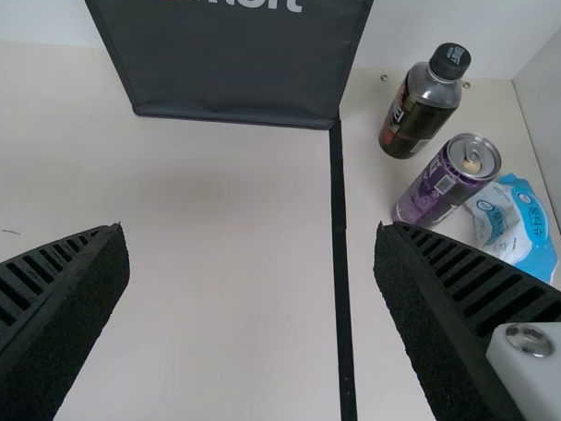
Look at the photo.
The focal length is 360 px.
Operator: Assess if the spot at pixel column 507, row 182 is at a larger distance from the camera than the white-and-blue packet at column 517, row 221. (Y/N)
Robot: Y
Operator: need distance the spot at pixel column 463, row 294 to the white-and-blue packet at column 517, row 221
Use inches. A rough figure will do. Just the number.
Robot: 16
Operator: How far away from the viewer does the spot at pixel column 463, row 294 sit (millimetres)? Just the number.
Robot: 81
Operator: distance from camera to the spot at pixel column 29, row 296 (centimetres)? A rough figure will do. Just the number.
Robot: 8
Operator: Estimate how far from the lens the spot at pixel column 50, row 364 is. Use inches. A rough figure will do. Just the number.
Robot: 3
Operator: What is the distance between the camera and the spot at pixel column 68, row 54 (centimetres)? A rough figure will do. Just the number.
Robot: 57
